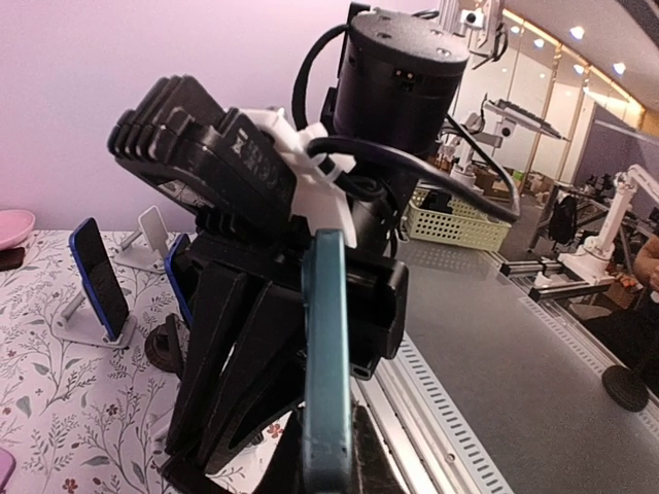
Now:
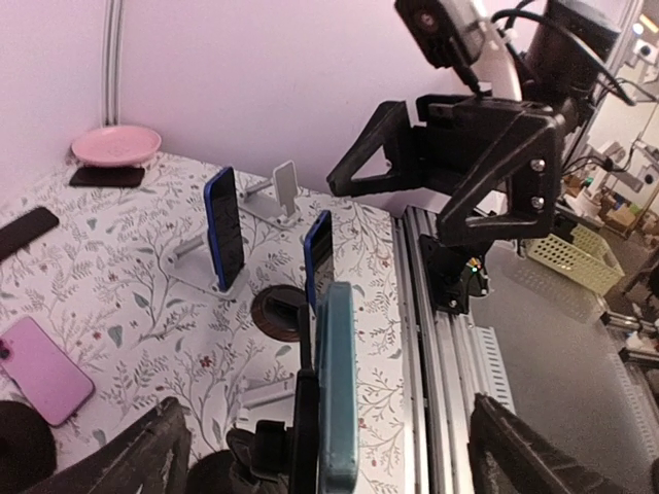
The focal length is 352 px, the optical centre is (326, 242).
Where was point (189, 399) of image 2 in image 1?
[105, 448]
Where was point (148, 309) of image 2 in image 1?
[49, 374]
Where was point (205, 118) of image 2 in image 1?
[71, 187]
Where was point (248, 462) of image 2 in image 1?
moved
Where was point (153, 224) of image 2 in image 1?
[40, 297]
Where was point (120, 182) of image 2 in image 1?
[3, 266]
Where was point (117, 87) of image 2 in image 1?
out of view
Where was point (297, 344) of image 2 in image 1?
hidden
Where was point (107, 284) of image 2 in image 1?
[7, 361]
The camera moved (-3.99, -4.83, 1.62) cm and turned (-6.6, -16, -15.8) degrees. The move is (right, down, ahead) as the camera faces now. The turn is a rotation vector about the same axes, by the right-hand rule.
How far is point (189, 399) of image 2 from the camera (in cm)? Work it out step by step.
Same point in image 1: (105, 448)
Lens distortion: too large to triangulate
Depth by eye ≈ 32.5 cm
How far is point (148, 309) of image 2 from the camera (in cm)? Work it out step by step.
Same point in image 1: (49, 374)
Lens distortion: too large to triangulate
Depth by eye ≈ 39.7 cm
